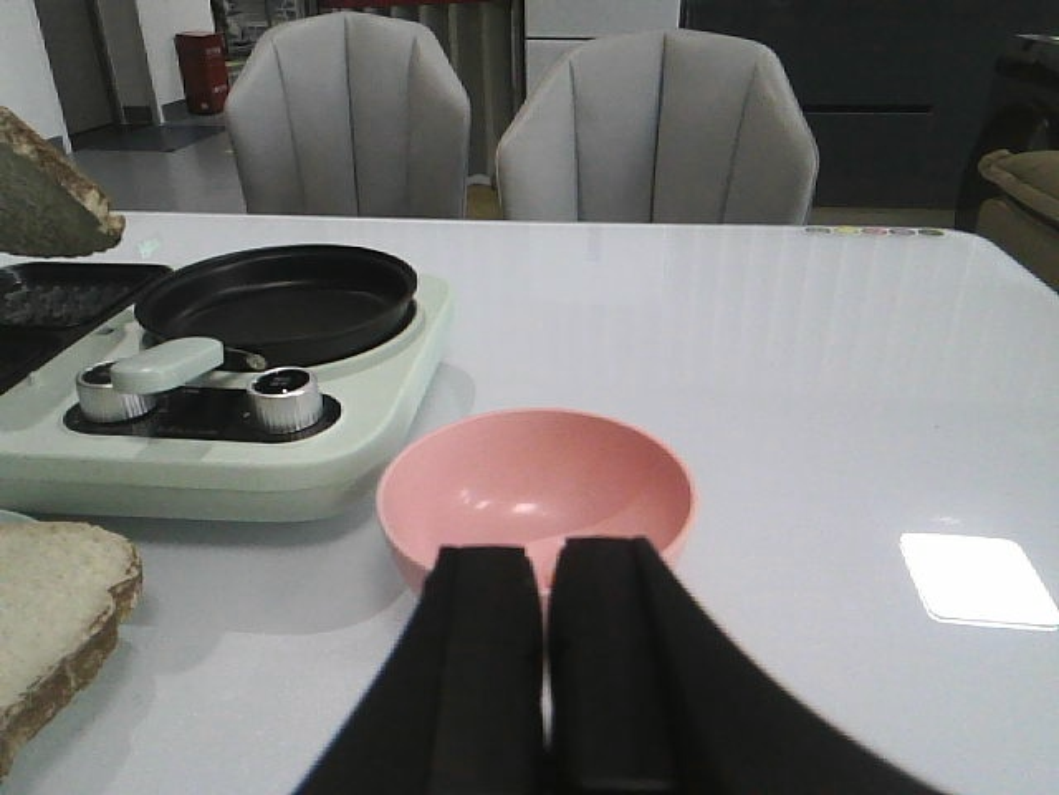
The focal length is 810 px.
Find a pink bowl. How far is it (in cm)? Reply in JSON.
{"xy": [531, 479], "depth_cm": 39.6}
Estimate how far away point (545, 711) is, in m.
0.09
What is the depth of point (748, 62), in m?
1.22
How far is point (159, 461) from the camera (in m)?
0.36
